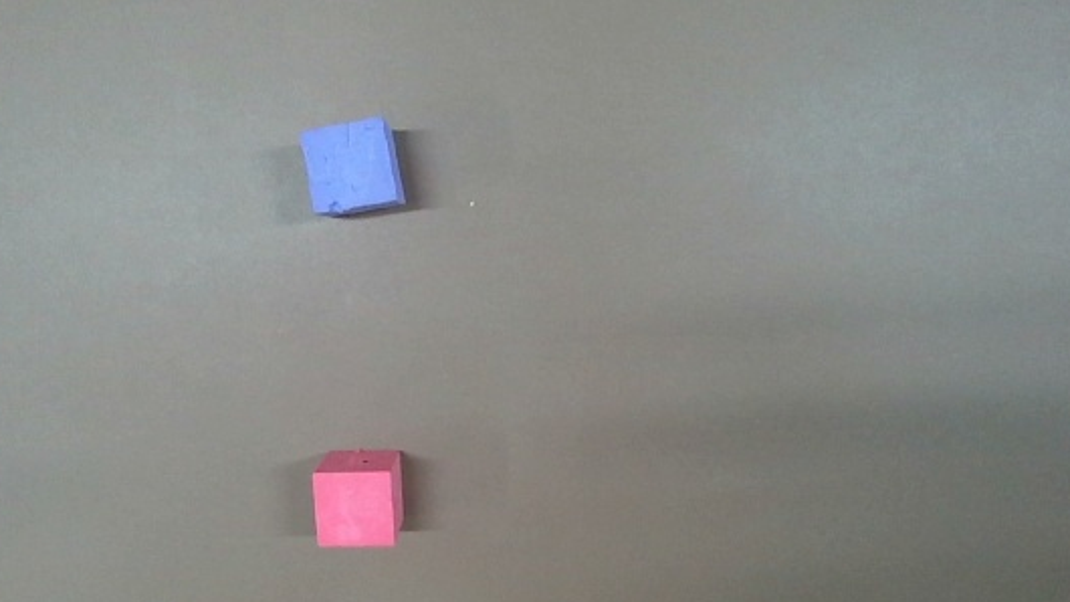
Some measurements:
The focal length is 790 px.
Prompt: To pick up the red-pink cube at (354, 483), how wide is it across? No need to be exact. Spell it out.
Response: Seven centimetres.

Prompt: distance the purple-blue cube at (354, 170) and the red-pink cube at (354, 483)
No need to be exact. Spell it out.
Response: Twenty-three centimetres.

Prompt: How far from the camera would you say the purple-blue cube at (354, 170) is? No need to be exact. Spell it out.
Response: Fifty-six centimetres.

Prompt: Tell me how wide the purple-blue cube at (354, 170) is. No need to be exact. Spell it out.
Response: Six centimetres.

